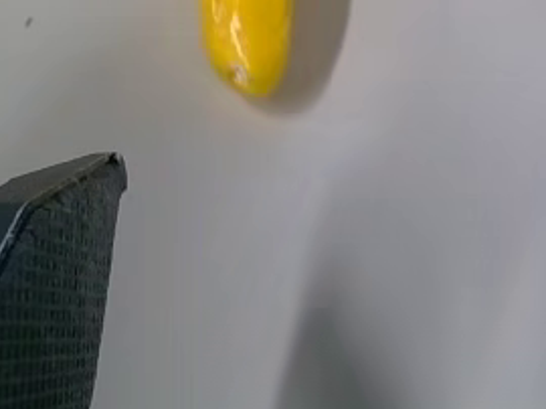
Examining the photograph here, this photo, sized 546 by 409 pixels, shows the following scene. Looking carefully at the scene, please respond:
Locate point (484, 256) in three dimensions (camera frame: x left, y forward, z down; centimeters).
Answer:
(-4.1, 15.5, 1.0)

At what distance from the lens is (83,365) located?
0.086m

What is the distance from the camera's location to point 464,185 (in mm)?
165

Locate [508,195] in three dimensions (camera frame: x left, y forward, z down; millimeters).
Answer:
(-49, 163, -2)

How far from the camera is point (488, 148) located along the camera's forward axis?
17.1cm

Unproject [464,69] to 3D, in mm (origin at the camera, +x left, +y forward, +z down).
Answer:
(-45, 184, -32)

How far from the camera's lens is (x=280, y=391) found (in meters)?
0.139

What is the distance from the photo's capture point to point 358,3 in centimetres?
19.7

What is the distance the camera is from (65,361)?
0.266 ft

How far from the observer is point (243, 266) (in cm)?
15.4

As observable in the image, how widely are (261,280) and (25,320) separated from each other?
8.3 cm

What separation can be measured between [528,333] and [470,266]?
0.017 meters

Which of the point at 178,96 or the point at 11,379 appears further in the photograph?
the point at 178,96

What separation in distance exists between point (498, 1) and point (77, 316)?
150 mm

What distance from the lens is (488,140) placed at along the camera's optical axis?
0.564 feet

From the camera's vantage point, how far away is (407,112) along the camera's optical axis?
0.177 metres

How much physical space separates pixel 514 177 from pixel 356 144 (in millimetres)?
34

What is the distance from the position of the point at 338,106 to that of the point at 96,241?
9.7 centimetres
